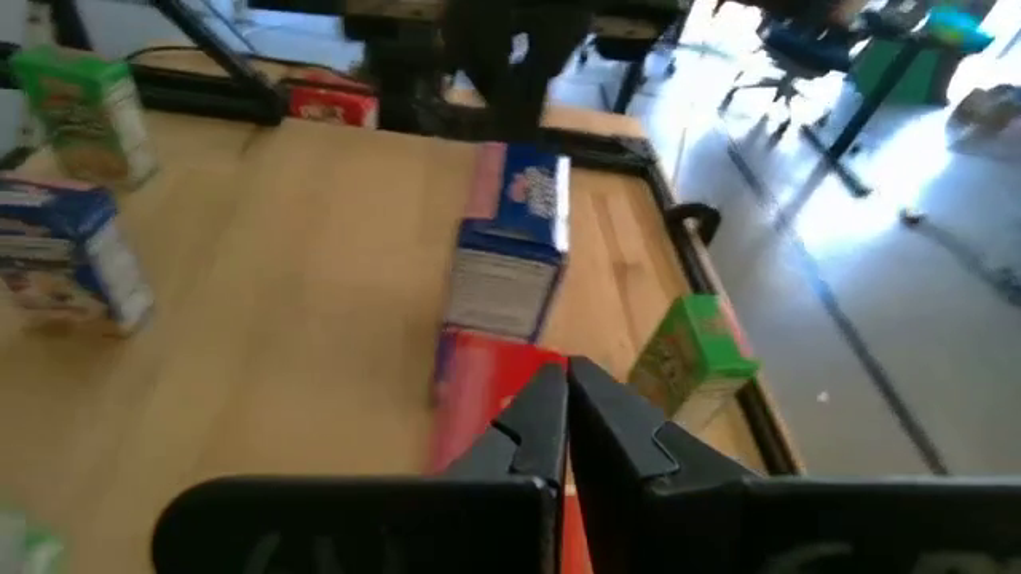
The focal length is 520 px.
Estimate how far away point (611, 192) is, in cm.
74.4
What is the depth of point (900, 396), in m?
1.867
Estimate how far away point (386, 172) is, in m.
0.404
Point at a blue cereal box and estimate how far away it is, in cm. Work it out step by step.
Position in the image: (512, 236)
Edge pixels: (460, 230), (567, 251)
Size in pixels = √((567 − 460)² + (251 − 230)²) = 109 px
Real size ≈ 4.0 cm
Distance = focal length × real size ÷ size in pixels = 520 × 4.0 ÷ 109 = 19.1 cm
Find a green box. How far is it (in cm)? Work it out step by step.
Position in the image: (75, 85)
Edge pixels: (46, 135), (136, 90)
Size in pixels = √((136 − 46)² + (135 − 90)²) = 101 px
Real size ≈ 9.3 cm
Distance = focal length × real size ÷ size in pixels = 520 × 9.3 ÷ 101 = 47.9 cm
